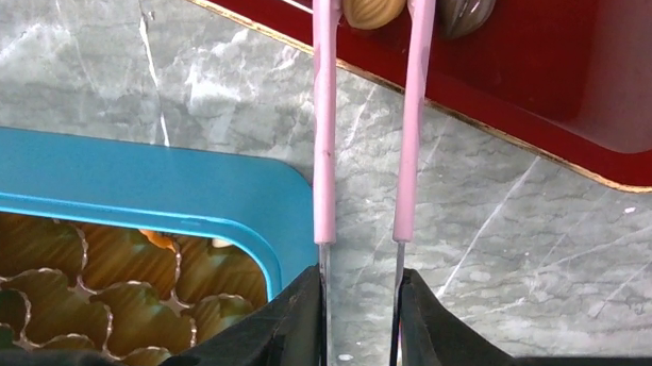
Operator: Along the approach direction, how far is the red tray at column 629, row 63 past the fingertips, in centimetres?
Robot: 7.0 cm
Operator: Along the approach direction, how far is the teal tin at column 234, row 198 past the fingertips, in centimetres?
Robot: 3.9 cm
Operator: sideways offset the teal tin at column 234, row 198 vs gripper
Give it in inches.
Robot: Left 2.0 in
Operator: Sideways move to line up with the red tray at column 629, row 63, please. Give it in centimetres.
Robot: Right 9.7 cm
